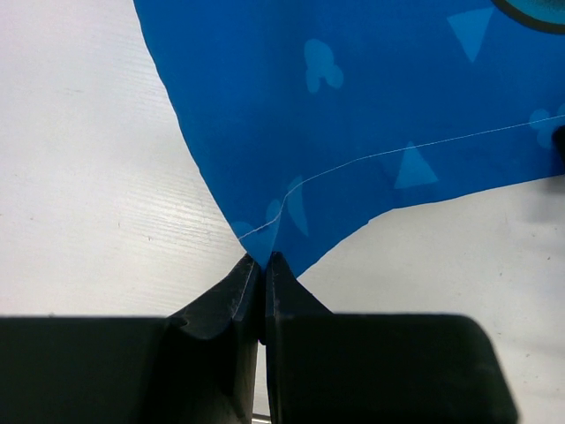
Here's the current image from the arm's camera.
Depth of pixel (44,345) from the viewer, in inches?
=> 1.3 inches.
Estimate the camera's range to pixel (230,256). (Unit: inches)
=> 10.4 inches.
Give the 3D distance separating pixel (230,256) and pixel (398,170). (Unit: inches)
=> 5.5 inches.
